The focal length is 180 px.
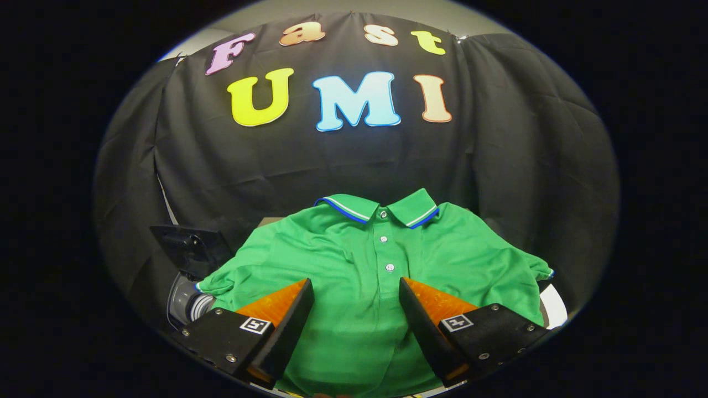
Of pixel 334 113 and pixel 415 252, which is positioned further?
pixel 334 113

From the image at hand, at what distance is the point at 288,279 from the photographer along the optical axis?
166 millimetres

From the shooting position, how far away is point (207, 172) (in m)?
0.61

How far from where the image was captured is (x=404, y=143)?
2.416 feet

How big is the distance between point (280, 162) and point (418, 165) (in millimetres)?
619

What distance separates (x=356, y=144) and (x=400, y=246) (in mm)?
633

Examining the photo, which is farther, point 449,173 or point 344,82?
point 449,173

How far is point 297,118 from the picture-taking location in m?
0.65

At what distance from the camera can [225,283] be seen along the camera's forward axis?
5.82 inches

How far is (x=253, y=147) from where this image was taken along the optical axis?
0.66m

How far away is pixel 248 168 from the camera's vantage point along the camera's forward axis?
686 mm

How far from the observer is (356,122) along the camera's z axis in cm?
68.5

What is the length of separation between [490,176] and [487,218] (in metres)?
0.24

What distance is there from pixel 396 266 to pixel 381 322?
0.233 feet

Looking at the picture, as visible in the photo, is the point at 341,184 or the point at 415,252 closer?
the point at 415,252

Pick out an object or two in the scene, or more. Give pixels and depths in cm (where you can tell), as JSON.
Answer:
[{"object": "green shirt", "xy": [354, 259], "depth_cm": 19.0}, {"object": "white something", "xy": [552, 304]}]

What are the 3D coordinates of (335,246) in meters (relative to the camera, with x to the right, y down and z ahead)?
(-0.027, 0.054, 0.211)

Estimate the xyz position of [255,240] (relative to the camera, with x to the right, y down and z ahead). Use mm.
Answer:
(-148, 57, 230)
